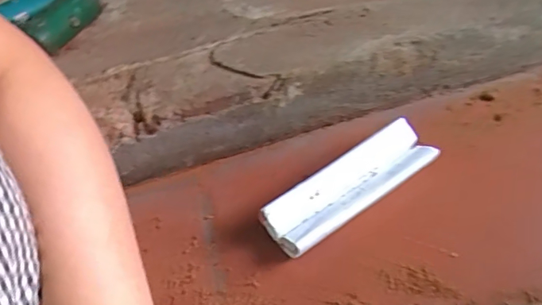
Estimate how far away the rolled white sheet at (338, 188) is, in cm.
54.2
